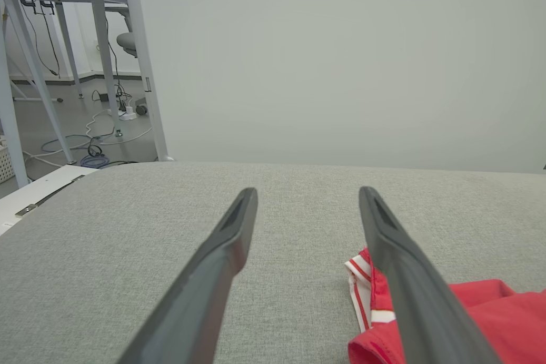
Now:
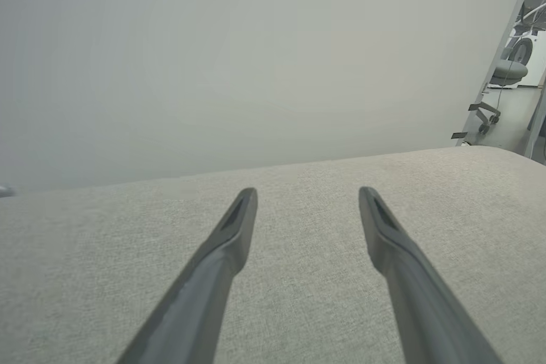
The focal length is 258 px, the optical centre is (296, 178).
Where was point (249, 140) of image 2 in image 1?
[346, 147]
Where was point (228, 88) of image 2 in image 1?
[337, 104]
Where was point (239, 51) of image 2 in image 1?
[351, 76]
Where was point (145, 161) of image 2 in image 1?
[265, 154]
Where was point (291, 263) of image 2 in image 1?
hidden
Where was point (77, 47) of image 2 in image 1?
[241, 68]
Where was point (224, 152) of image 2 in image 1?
[324, 154]
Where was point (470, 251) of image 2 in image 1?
[532, 244]
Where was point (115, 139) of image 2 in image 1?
[250, 135]
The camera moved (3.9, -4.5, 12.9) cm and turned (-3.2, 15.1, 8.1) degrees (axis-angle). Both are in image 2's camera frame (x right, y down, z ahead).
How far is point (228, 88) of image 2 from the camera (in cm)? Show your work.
Match in image 1: (337, 104)
Lens distortion: small
With the camera's turn undone = (337, 104) rotated by (3.2, -15.1, -8.1) degrees = (257, 88)
Disparity in x = 257 - 228 = 29 px
Pixels from centre = 257 - 296 = -39 px
Depth = (focal length * move right - pixels from centre * move ahead) / disparity = (258 * 3.9 - (-39) * 12.9) / 29 = (1006.2 - (-503.1)) / 29 = 1509.3 / 29 = 52.0 cm
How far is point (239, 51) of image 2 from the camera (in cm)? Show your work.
Match in image 1: (351, 76)
Lens distortion: small
With the camera's turn undone = (351, 76) rotated by (3.2, -15.1, -8.1) degrees = (267, 58)
Disparity in x = 267 - 239 = 28 px
Pixels from centre = 267 - 296 = -29 px
Depth = (focal length * move right - pixels from centre * move ahead) / disparity = (258 * 3.9 - (-29) * 12.9) / 28 = (1006.2 - (-374.1)) / 28 = 1380.3 / 28 = 49.3 cm
